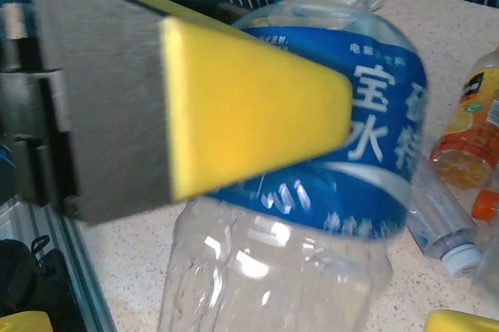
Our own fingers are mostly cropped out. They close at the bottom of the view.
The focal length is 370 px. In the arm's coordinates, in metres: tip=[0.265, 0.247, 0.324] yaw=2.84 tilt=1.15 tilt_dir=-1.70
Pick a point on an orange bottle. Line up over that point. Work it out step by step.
Orange bottle: pixel (465, 156)
Going straight down, the gripper lands at: (236, 329)
Offset right in the picture ≈ 0.153 m
Offset up in the picture ≈ 0.225 m
Picture right, in the arm's axes = (cos(yaw), sin(yaw)) = (cos(2.84), sin(2.84)) = (-0.955, 0.297)
Picture up, in the arm's axes = (-sin(yaw), cos(yaw)) = (-0.297, -0.955)
Move = offset right * picture right + offset up * picture up = 0.153 * (-0.955, 0.297) + 0.225 * (-0.297, -0.955) = (-0.213, -0.169) m
Target = tip + move = (0.265, 0.247) + (-0.213, -0.169) = (0.052, 0.078) m
Length of the move = sqrt((-0.213)^2 + (-0.169)^2) = 0.272 m
Lined up to begin with (within 0.02 m)? 0.272 >= 0.02, so no
